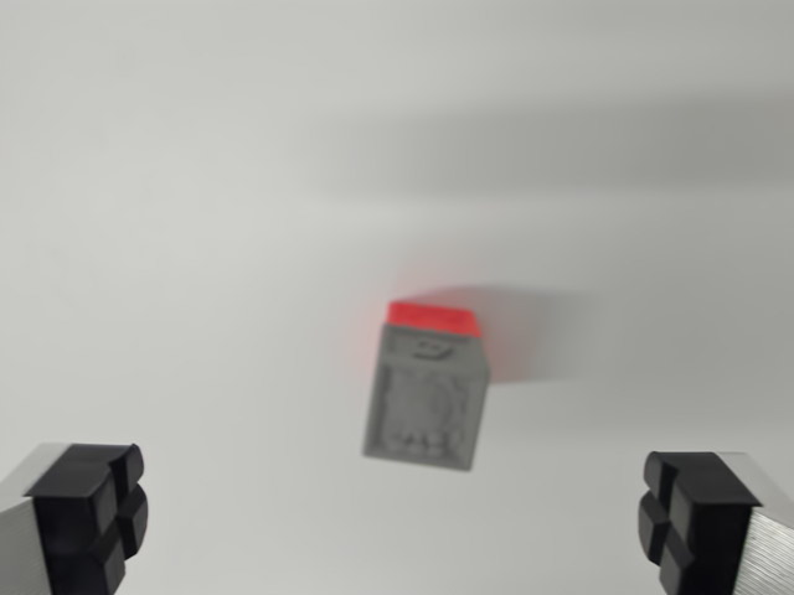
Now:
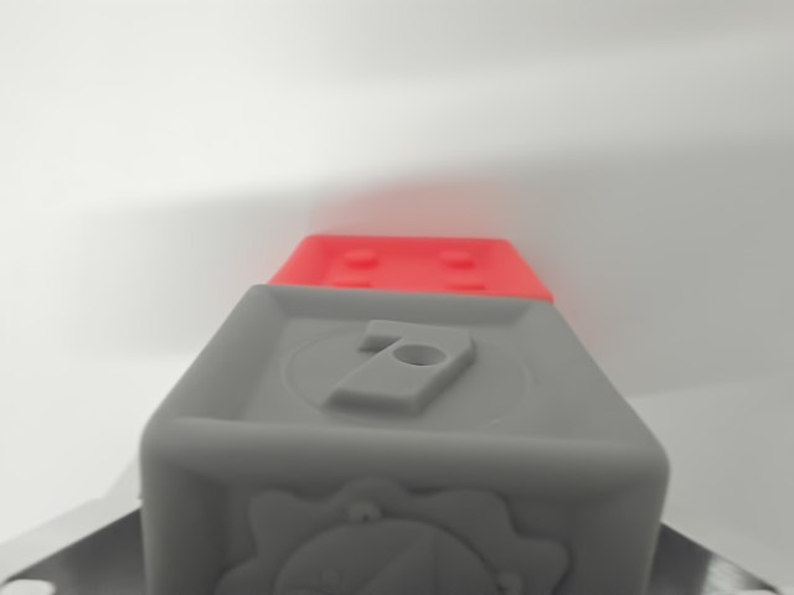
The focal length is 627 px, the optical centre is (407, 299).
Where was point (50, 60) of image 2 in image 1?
[297, 224]
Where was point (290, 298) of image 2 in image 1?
[397, 327]
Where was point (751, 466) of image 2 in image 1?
[572, 418]
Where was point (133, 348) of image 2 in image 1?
[308, 342]
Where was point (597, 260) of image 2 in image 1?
[508, 322]
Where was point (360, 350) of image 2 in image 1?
[420, 344]
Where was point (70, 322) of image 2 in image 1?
[284, 328]
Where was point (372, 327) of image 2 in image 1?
[423, 338]
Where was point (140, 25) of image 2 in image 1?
[335, 215]
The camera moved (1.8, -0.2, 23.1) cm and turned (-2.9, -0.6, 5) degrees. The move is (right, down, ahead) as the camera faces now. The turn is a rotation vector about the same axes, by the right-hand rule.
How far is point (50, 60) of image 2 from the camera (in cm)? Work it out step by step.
Match in image 1: (297, 224)
Lens distortion: small
Corrected for the turn = (297, 224) rotated by (2.9, 0.6, -5) degrees = (295, 201)
Shift in x = 295 - 50 = 245 px
Pixels from centre = 295 - 407 = -112 px
Depth = (focal length × move right - pixels from centre × move ahead) / shift = (627 × 1.8 - (-112) × 23.1) / 245 = (1128.6 - (-2587.2)) / 245 = 3715.8 / 245 = 15.2 cm
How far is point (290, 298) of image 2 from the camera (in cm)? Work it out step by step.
Match in image 1: (397, 327)
Lens distortion: small
Corrected for the turn = (397, 327) rotated by (2.9, 0.6, -5) degrees = (405, 296)
Shift in x = 405 - 290 = 115 px
Pixels from centre = 405 - 407 = -2 px
Depth = (focal length × move right - pixels from centre × move ahead) / shift = (627 × 1.8 - (-2) × 23.1) / 115 = (1128.6 - (-46.2)) / 115 = 1174.8 / 115 = 10.2 cm
